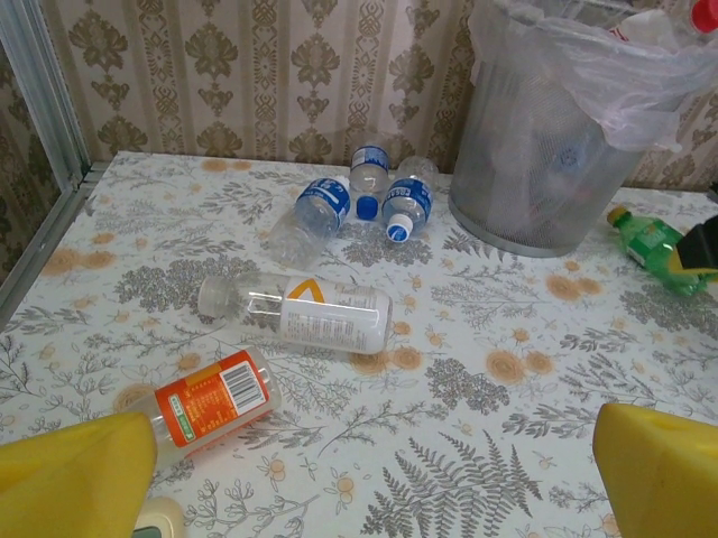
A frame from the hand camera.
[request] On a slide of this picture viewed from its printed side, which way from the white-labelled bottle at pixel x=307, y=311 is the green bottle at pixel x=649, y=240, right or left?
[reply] right
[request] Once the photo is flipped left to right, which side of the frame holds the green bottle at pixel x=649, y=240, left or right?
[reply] left
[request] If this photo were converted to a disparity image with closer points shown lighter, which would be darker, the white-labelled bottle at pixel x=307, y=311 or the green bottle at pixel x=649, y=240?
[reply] the green bottle
